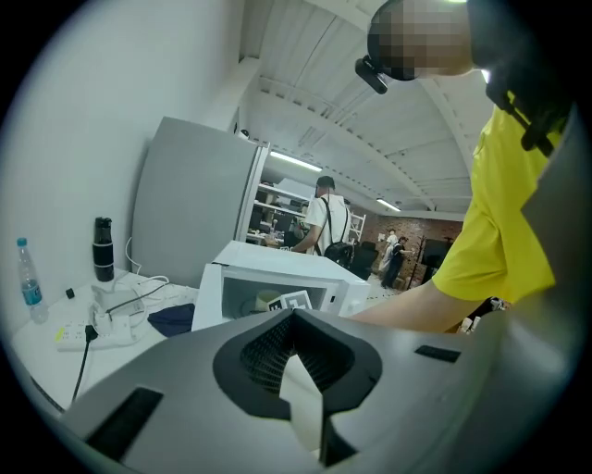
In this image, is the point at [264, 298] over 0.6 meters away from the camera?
no
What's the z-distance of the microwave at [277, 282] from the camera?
About 0.334 meters.
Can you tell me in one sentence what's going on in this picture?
A fisheye view from a gripper shows a person in a yellow shirt beside an open white microwave on a white table, with other people and shelves in the room behind.
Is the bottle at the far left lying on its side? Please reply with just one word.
No
